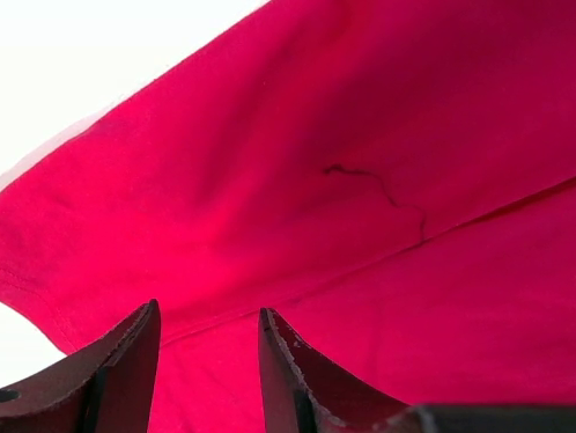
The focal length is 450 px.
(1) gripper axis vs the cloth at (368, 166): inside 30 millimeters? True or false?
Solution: False
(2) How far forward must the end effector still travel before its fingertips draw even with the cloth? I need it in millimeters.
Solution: About 54 millimeters, forward only.
